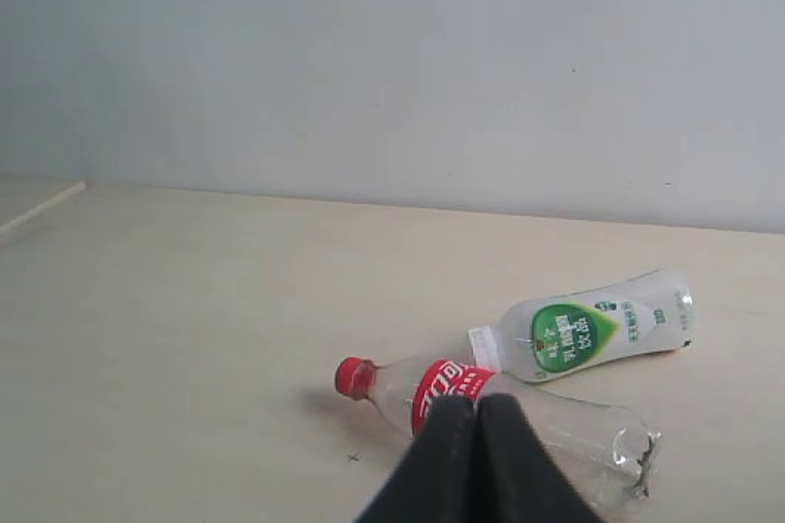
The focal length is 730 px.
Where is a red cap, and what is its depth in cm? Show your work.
Position in the image: (357, 371)
Endpoints: (349, 396), (359, 357)
Size in pixels = √((359 − 349)² + (396 − 357)²) = 40 px
Actual size ≈ 3.0 cm
Depth = focal length × actual size ÷ size in pixels = 730 × 3.0 ÷ 40 = 54.8 cm
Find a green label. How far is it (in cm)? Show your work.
Position in the image: (569, 333)
Endpoints: (532, 339), (609, 339)
Size in pixels = 609 − 532 = 77 px
Actual size ≈ 6.0 cm
Depth = focal length × actual size ÷ size in pixels = 730 × 6.0 ÷ 77 = 56.9 cm
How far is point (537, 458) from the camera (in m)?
0.09
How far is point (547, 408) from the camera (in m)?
0.50
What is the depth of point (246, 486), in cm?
52.7
